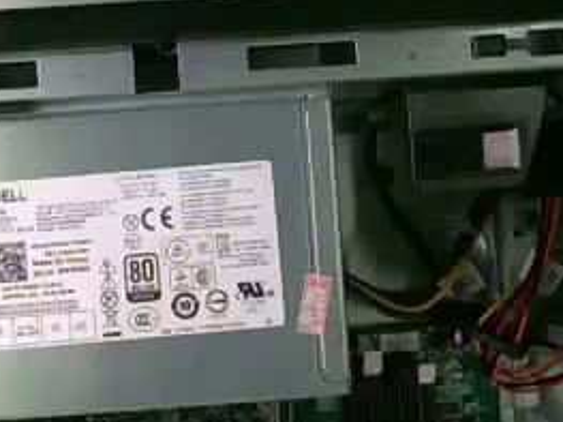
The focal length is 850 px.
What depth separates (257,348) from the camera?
8.58 inches

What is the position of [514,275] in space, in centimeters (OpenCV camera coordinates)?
(9.7, 2.7, 37.2)

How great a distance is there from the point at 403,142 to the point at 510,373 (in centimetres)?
16.9

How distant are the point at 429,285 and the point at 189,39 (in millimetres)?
205

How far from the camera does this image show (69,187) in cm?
20.9

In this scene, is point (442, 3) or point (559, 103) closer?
point (442, 3)

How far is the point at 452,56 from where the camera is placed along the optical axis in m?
0.214

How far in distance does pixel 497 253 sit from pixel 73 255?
0.716 ft

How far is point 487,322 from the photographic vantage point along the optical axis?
1.114 ft

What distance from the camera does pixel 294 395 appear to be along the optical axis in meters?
0.220

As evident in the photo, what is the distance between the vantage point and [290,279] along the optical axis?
21.8 centimetres

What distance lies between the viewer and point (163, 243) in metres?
0.213

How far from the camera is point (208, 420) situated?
34.7cm

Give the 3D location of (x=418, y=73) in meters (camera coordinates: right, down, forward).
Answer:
(0.033, -0.034, 0.213)

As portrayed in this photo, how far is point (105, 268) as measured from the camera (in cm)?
21.2

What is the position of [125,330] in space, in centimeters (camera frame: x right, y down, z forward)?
(-4.0, 3.0, 21.3)

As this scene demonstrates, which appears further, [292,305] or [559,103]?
[559,103]

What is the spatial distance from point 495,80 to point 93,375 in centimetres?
12.7

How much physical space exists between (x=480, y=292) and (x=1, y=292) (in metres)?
0.223

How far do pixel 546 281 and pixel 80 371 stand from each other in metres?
0.203
